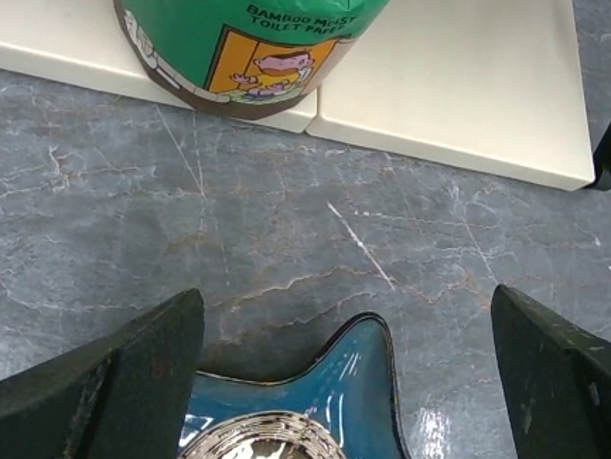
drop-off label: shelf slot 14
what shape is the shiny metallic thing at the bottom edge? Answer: round
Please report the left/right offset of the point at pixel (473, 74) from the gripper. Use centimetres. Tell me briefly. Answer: About 8.6cm right.
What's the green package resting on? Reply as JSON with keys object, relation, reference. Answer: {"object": "green package", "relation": "on", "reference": "cream panels"}
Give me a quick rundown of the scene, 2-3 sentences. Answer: A grey marble-look surface with light veins fills most of the view, with cream panels along the top and a green toilet paper package standing on them. A glossy blue dish with a shiny round metallic item sits at the bottom, partly cut off. Dark gripper fingers show at the lower left and right.
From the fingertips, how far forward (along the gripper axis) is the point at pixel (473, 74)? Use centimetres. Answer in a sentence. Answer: That'd be 25.0cm.
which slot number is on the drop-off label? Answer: slot 14
